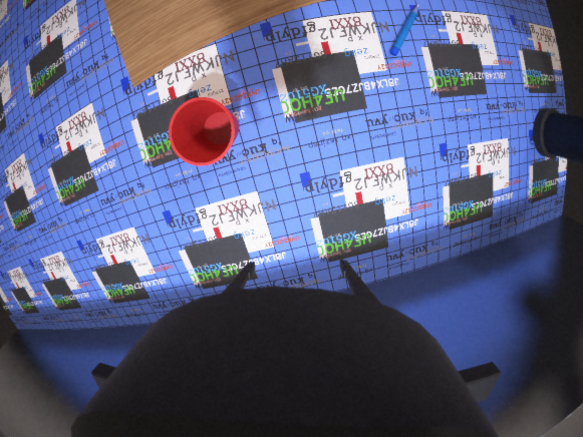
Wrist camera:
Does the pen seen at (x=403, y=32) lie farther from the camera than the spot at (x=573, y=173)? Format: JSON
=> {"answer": false}
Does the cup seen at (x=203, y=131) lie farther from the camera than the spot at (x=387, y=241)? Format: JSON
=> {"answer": false}
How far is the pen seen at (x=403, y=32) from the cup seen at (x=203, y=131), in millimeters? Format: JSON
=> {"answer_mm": 286}
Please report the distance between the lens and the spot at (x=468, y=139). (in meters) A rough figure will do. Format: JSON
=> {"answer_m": 0.32}
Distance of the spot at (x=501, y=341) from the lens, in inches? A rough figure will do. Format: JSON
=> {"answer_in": 9}
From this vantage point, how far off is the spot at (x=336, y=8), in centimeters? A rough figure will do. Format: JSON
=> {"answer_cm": 26}
